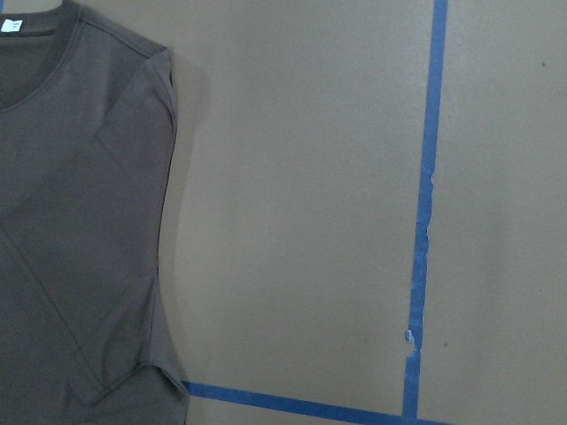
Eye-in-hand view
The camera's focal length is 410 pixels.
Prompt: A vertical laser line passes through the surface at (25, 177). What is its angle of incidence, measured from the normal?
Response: about 1°

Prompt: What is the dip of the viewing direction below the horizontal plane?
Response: about 78°

